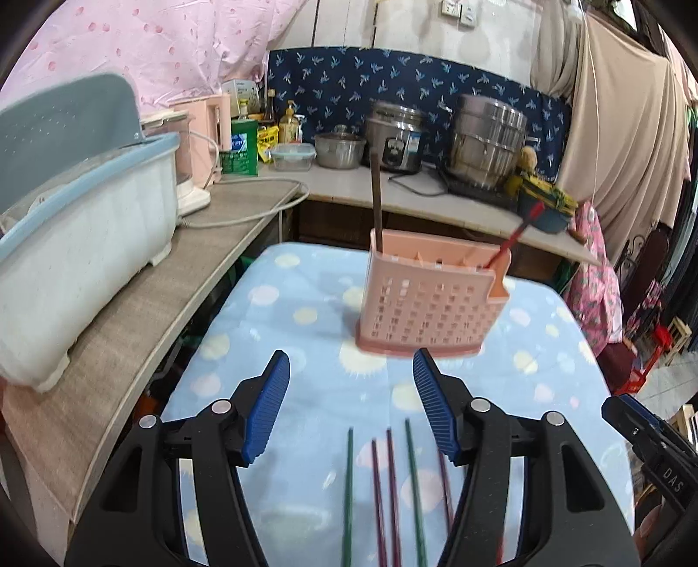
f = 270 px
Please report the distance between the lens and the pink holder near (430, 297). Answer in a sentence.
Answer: Looking through the camera, the pink holder near (430, 297) is about 28.2 cm away.
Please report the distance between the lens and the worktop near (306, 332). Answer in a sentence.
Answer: Looking through the camera, the worktop near (306, 332) is about 36.1 cm away.
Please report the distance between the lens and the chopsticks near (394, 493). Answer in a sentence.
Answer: Looking through the camera, the chopsticks near (394, 493) is about 20.2 cm away.
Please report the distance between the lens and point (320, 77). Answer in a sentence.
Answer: Looking through the camera, point (320, 77) is about 93.3 cm away.
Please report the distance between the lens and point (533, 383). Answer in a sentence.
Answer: Looking through the camera, point (533, 383) is about 30.9 cm away.
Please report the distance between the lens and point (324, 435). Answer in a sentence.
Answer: Looking through the camera, point (324, 435) is about 24.9 cm away.
